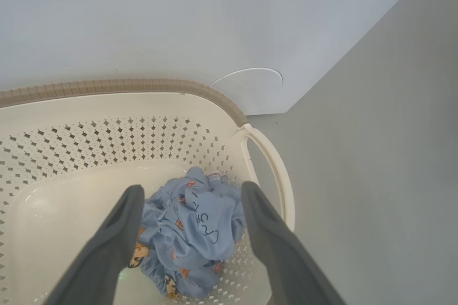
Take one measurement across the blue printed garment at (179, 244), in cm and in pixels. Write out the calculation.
Real size ≈ 14.4 cm
Edge pixels: (157, 287), (217, 174)
Size in the image = sqrt((217 - 157)^2 + (287 - 174)^2) = 128 px
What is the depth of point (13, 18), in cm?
15.4
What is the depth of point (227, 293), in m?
0.248
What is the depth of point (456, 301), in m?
0.362
